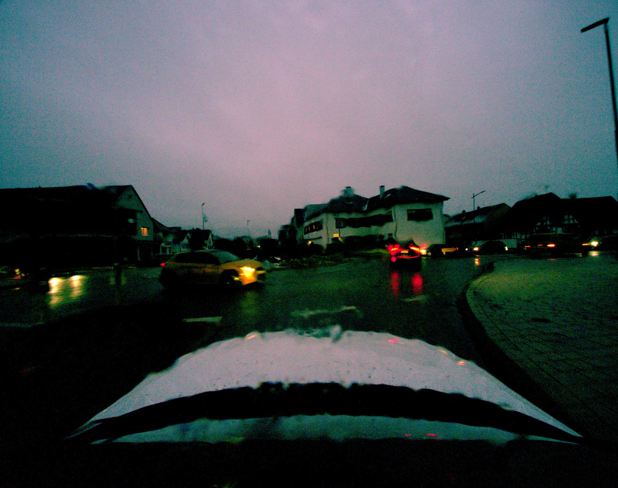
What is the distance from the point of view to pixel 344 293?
6.85 meters

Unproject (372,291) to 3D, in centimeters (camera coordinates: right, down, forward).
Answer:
(180, 146, 707)

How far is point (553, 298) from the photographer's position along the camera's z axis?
16.0ft

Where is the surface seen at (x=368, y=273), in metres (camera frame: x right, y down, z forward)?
(2.62, 1.44, 11.02)

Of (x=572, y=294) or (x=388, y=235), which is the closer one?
(x=572, y=294)

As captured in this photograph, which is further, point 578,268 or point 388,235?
point 388,235

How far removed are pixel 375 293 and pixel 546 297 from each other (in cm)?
369

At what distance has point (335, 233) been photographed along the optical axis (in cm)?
3603

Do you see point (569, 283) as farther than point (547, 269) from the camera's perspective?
No

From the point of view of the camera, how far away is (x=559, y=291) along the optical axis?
17.5 ft

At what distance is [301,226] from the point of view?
57177 millimetres

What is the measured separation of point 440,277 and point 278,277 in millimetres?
6686

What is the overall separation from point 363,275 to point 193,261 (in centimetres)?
697

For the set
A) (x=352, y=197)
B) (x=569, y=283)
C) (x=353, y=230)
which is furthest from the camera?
(x=352, y=197)

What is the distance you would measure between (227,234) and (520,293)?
15042 mm

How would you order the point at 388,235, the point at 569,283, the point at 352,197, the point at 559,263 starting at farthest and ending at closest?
the point at 352,197, the point at 388,235, the point at 559,263, the point at 569,283

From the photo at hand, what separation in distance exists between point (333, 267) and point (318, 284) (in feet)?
18.2

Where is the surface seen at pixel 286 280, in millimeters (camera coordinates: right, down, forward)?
(-1122, 1585, 9761)

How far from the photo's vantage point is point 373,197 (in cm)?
4375

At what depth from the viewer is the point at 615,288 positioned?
17.5 ft

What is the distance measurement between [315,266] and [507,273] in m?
8.96

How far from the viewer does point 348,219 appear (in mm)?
39631

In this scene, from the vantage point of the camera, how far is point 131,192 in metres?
37.3
